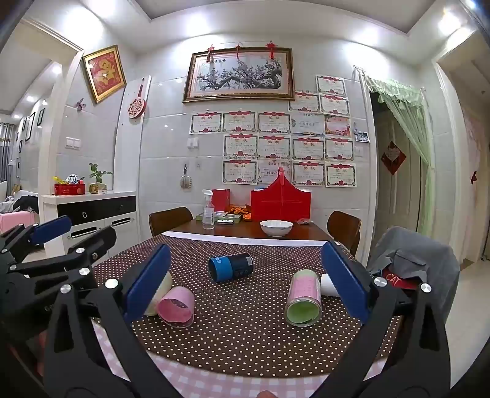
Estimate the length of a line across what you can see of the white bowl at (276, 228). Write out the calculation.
True size ≈ 14.8 cm
Edge pixels: (261, 228), (291, 228)
Size in pixels = 291 − 261 = 30 px
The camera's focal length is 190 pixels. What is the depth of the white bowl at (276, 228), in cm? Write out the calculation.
Distance = focal length × true size / size in pixels = 190 × 14.8 / 30 = 93.7 cm
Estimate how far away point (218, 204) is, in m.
1.380
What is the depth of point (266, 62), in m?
1.431
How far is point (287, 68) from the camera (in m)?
1.413
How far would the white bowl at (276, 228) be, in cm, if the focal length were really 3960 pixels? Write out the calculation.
Distance = focal length × true size / size in pixels = 3960 × 14.8 / 30 = 1953.6 cm
